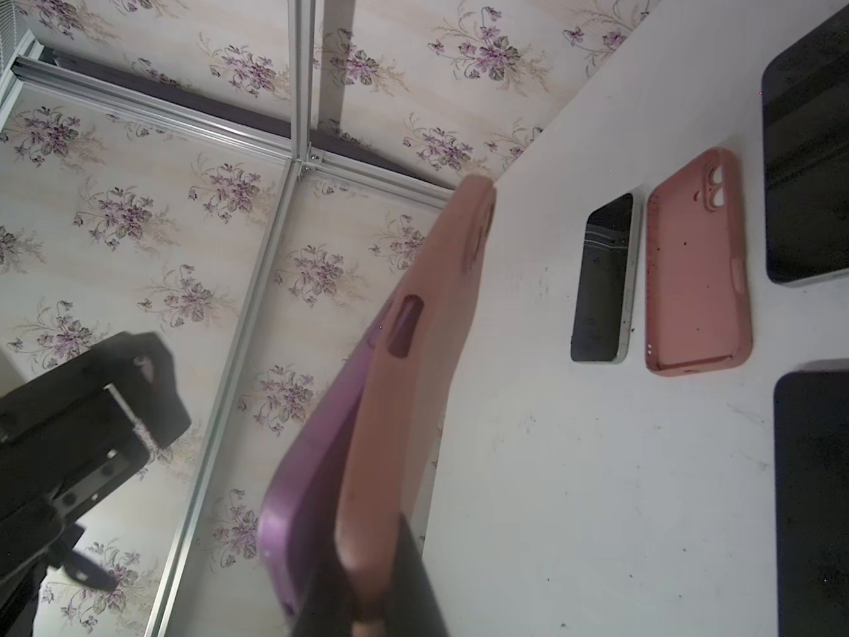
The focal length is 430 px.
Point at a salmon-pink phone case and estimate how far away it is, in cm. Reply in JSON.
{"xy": [699, 336], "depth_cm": 29.5}
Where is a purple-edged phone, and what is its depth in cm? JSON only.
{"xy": [301, 494], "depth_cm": 7.7}
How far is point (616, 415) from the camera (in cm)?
35.7
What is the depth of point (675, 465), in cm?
29.2
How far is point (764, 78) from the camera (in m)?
0.287
